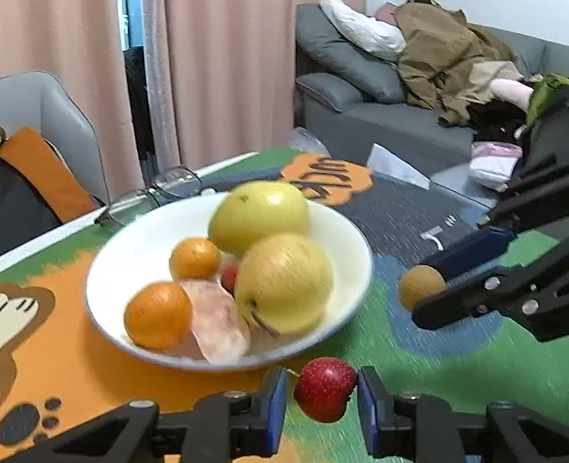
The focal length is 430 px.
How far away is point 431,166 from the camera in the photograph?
1658 millimetres

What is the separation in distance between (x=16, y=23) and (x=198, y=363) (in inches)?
55.09

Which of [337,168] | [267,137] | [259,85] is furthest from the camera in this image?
[267,137]

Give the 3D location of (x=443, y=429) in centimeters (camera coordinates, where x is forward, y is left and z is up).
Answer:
(8.1, -3.4, -4.3)

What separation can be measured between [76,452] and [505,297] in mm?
160

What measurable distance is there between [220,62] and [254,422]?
177.5 centimetres

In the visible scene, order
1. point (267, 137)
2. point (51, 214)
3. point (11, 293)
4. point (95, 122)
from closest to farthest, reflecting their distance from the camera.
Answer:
point (11, 293) → point (51, 214) → point (95, 122) → point (267, 137)

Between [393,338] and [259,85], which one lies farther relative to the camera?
[259,85]

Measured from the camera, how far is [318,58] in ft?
6.622

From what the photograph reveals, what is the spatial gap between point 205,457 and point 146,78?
1.703 metres

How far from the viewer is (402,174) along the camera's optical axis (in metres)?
1.679

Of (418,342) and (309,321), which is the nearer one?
(309,321)

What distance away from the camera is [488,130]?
1529 millimetres

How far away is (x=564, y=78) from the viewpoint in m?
1.035

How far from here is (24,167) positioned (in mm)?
598

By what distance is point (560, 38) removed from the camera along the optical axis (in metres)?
1.717

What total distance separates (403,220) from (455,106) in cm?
154.7

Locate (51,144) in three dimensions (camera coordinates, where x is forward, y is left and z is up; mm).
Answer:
(660, 410, 160)

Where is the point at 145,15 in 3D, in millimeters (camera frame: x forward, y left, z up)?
(1376, 522, 802)

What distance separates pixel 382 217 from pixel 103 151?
1343 millimetres

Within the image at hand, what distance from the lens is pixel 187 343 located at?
0.793 feet

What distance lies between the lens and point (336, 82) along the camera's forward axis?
199.7cm
